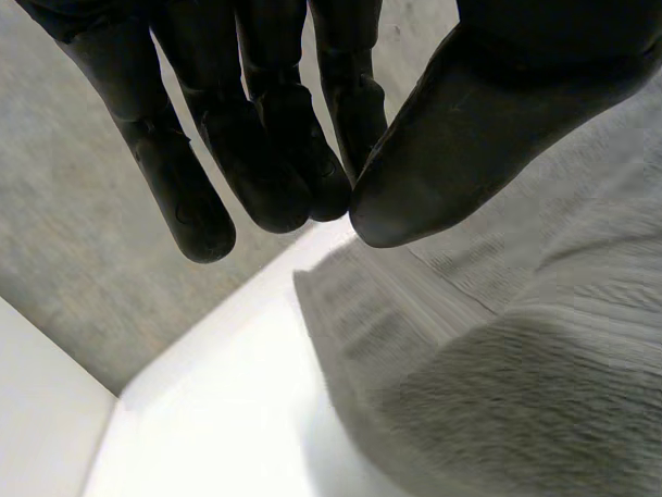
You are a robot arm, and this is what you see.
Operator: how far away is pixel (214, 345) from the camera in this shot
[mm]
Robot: about 515 mm
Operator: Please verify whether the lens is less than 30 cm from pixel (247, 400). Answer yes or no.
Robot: no
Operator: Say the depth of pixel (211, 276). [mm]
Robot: about 622 mm
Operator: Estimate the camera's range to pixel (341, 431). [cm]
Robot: about 27.0 cm
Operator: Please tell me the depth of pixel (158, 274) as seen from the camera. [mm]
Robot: about 600 mm
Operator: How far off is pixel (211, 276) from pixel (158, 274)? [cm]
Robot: about 7.3 cm
